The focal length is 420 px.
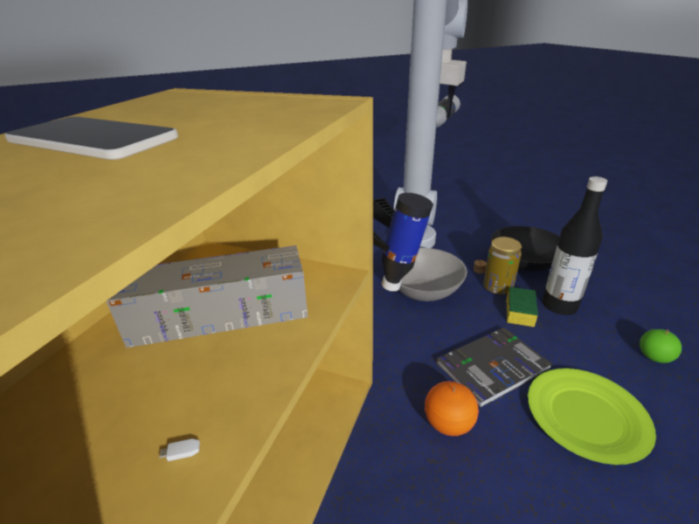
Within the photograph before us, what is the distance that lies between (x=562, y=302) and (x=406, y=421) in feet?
1.502

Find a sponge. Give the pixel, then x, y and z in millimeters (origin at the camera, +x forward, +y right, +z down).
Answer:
(522, 306), at (894, 370, 96)

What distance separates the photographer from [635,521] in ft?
1.843

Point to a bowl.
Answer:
(433, 276)

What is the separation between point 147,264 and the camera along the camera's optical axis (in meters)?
0.218

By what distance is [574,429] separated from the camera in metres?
0.678

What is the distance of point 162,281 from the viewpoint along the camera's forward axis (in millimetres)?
492

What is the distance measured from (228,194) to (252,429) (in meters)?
0.243

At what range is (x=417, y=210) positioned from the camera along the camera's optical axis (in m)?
0.588

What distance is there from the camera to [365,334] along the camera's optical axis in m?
0.699

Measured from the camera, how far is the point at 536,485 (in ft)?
1.993

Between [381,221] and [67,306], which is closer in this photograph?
[67,306]

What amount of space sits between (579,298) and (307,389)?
61.3 cm

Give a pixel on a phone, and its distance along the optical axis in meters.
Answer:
(93, 137), 0.360 meters

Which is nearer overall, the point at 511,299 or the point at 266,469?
the point at 266,469

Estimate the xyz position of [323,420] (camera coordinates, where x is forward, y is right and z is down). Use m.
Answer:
(0.694, -0.043, 0.264)

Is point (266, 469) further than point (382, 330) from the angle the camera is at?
No

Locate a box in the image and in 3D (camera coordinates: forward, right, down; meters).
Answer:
(211, 296), at (0.490, -0.163, 0.041)

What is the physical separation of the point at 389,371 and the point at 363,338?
0.439ft

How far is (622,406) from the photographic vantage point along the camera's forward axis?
0.706 m

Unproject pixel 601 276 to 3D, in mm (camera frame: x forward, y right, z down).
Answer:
(1045, 631, 36)
